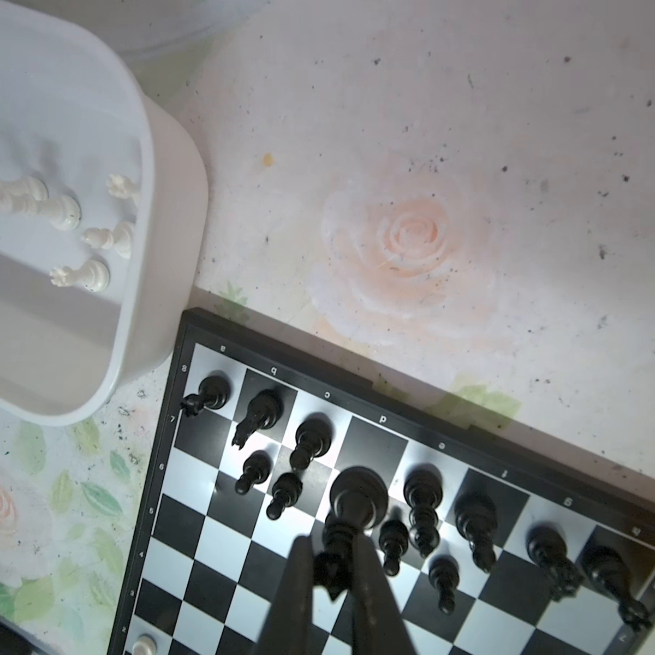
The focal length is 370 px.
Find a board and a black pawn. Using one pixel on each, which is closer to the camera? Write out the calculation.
Board: at (209, 549), depth ~ 23.0 cm
Black pawn: at (257, 465), depth ~ 20.6 cm
Depths: 20.6 < 23.0
Closer to the camera: black pawn
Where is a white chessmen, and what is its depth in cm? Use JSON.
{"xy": [89, 276], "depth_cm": 22.2}
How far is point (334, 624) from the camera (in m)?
0.219
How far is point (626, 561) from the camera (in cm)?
17.7
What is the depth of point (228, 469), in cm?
21.7
